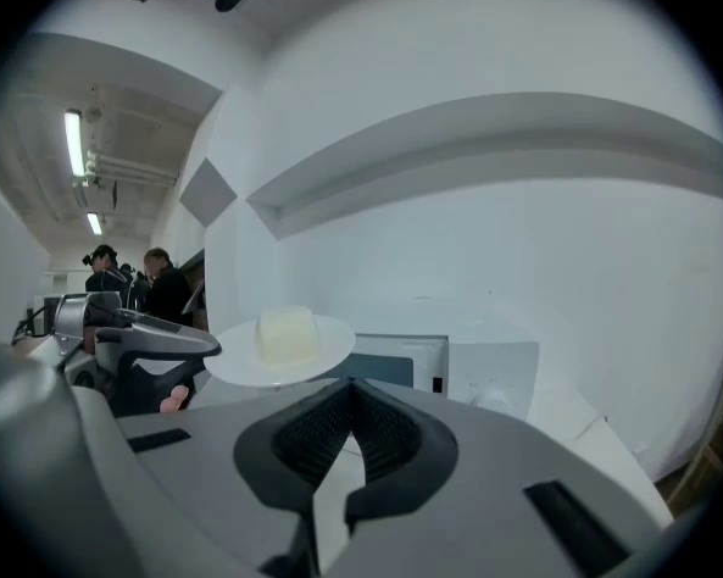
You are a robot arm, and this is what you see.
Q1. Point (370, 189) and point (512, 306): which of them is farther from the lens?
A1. point (370, 189)

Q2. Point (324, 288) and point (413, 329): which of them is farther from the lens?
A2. point (324, 288)

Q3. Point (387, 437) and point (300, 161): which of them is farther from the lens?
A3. point (300, 161)

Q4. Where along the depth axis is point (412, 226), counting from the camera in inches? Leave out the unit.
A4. 19.4

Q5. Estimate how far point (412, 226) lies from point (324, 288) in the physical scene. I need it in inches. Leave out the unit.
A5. 13.9

